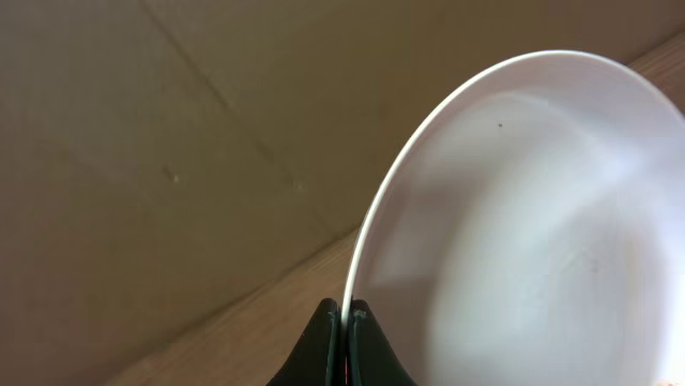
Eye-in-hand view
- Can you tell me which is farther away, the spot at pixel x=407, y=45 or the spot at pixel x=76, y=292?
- the spot at pixel x=76, y=292
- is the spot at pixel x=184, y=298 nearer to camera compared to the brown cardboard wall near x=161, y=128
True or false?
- false
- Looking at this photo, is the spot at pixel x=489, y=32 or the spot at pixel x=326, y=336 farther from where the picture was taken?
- the spot at pixel x=489, y=32
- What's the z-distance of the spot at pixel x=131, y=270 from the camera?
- 45.3 cm
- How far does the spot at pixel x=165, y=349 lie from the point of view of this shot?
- 55.8 cm
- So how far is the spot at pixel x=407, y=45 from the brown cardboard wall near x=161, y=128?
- 27.1 cm
